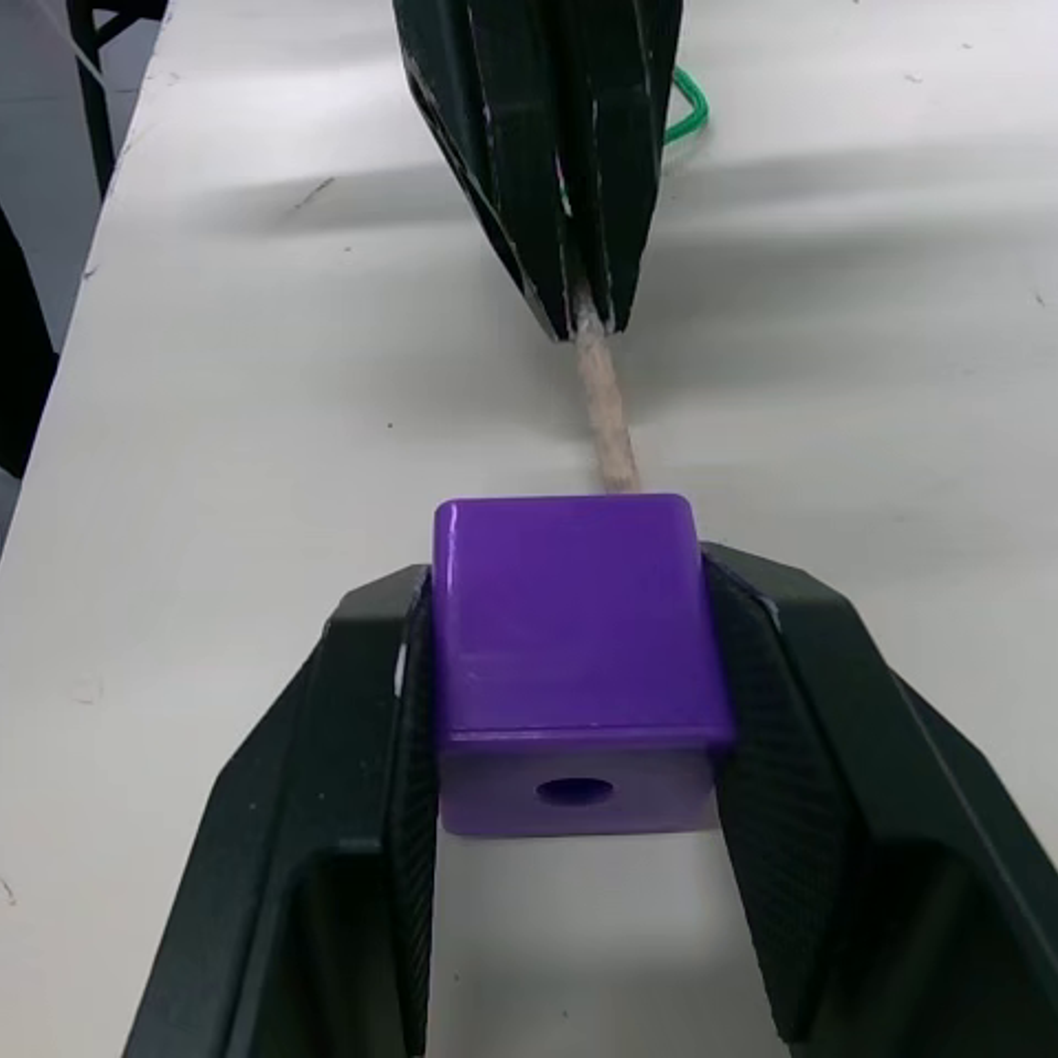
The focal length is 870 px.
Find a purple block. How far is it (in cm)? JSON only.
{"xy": [583, 653], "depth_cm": 8.2}
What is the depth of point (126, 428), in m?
0.134
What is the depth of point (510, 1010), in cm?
8.6
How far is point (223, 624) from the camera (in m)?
0.114
